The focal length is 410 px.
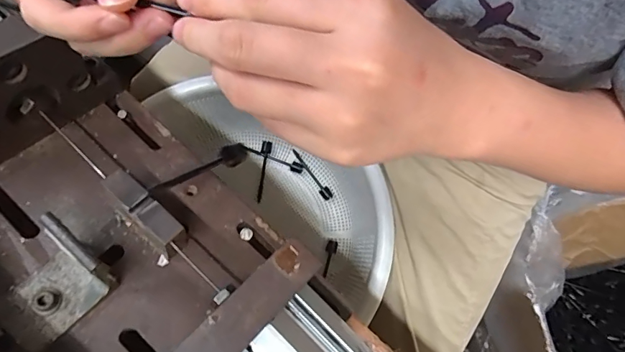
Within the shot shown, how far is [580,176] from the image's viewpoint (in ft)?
0.782

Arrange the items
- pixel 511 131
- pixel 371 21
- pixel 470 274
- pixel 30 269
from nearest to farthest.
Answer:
pixel 371 21 < pixel 511 131 < pixel 30 269 < pixel 470 274

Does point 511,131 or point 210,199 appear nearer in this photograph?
point 511,131

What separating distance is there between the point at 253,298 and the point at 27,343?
122 mm

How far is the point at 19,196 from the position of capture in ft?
0.767

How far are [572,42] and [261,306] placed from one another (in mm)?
208

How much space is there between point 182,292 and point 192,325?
0.062ft

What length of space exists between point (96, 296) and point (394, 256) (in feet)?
1.019

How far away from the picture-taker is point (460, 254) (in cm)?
42.3

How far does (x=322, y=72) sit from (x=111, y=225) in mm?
167

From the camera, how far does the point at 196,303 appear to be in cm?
23.1

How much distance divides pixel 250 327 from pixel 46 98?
0.176 m

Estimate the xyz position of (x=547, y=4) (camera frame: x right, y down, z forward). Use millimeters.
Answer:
(120, -88, 209)

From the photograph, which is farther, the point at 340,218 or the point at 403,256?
the point at 340,218

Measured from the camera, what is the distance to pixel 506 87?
19.0cm

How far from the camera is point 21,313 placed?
20.5 centimetres

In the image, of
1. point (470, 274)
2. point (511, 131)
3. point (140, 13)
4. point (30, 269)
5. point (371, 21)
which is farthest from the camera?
point (470, 274)

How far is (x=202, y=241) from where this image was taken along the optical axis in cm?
24.6

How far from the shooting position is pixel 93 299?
0.215 metres

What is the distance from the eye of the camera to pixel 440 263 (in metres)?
0.429

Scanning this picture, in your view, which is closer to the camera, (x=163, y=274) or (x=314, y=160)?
(x=163, y=274)

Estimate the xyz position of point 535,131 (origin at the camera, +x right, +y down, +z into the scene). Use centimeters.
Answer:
(11.3, -2.2, 20.6)

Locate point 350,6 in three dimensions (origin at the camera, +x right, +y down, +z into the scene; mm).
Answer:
(13, -58, 139)
